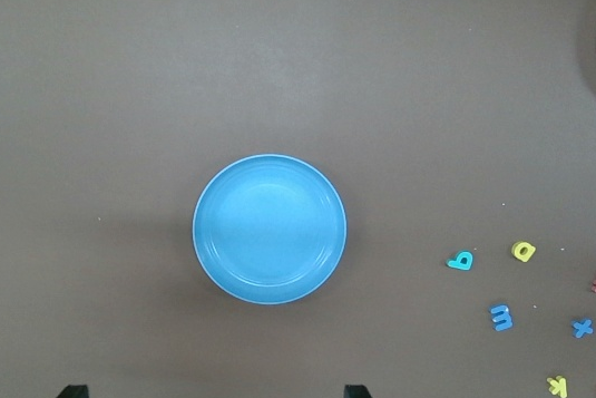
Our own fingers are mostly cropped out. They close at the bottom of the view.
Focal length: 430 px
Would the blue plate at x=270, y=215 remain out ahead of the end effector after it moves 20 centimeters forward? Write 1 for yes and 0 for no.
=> 1
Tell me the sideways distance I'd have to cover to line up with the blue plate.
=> Right by 4.2 centimeters
